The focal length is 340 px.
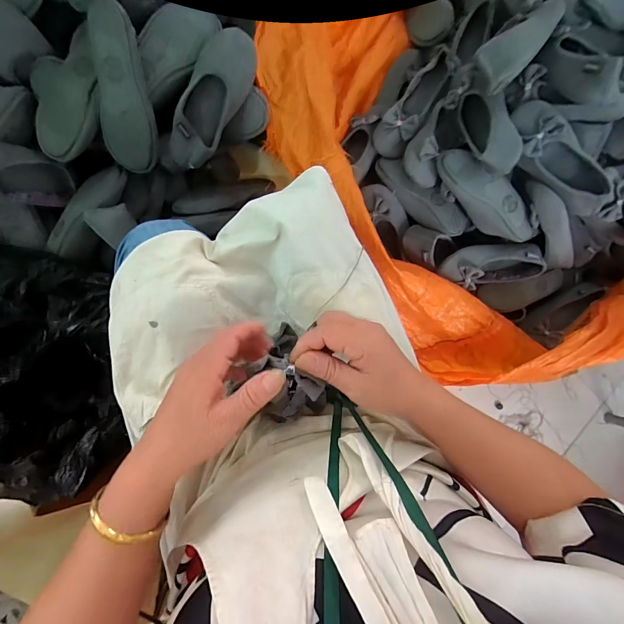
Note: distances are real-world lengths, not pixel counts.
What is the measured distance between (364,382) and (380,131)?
0.657 meters

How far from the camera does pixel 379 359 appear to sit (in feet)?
0.938

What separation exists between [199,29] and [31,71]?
30.5cm

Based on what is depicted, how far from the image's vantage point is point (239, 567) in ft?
0.712

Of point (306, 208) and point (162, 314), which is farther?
point (306, 208)

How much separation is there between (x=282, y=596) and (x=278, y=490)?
89 mm

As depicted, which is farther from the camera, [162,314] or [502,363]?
[502,363]

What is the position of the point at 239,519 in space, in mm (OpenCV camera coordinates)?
(-57, 162, 265)

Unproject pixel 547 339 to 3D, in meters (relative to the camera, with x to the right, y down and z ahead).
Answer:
(0.555, 0.065, 0.799)

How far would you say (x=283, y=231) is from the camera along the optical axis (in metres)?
0.401

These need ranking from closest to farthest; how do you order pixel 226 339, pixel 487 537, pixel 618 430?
pixel 487 537
pixel 226 339
pixel 618 430

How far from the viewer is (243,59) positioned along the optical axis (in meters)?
0.592

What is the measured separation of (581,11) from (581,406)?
0.931 meters

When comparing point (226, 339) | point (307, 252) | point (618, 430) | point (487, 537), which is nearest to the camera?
point (487, 537)

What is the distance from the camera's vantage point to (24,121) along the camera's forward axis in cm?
60.3

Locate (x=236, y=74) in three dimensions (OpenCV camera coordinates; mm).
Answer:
(-131, -416, 592)

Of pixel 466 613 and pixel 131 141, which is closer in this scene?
pixel 466 613

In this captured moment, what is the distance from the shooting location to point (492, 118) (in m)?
0.604

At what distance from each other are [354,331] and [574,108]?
0.646 meters

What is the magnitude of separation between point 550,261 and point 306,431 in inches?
27.12

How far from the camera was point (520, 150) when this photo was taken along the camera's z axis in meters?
0.600

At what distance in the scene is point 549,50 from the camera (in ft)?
2.044

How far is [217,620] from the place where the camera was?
18.6 centimetres
